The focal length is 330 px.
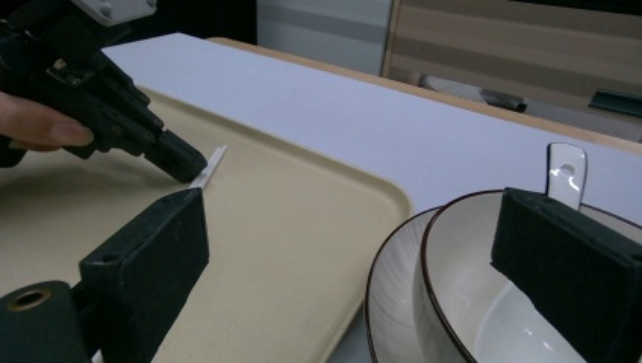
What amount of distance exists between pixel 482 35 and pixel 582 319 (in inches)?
53.97

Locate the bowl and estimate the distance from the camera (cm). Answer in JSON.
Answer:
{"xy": [471, 303], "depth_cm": 14.7}

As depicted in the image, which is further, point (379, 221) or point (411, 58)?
point (411, 58)

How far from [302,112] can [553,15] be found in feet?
3.672

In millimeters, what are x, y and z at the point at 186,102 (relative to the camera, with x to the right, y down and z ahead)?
(-145, -86, 357)

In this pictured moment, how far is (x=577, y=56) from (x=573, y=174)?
1227mm

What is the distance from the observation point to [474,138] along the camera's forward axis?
352mm

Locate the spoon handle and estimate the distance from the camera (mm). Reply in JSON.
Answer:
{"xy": [568, 173], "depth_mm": 155}

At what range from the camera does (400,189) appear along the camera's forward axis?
0.252 m

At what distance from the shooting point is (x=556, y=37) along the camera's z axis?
1.073 metres

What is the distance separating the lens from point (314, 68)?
513 millimetres

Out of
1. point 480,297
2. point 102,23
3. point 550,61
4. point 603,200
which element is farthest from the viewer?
point 550,61

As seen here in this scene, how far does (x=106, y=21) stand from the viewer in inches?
6.92

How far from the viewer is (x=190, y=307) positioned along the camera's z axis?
17.4 centimetres

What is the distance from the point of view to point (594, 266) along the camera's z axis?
0.066m

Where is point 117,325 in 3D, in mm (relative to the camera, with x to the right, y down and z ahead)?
(-36, 26, 58)

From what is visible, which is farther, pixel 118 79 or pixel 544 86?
pixel 544 86

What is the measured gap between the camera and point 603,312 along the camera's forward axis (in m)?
0.064

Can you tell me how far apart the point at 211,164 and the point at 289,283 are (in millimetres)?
138

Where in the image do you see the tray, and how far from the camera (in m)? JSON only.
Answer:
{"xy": [289, 227], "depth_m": 0.226}
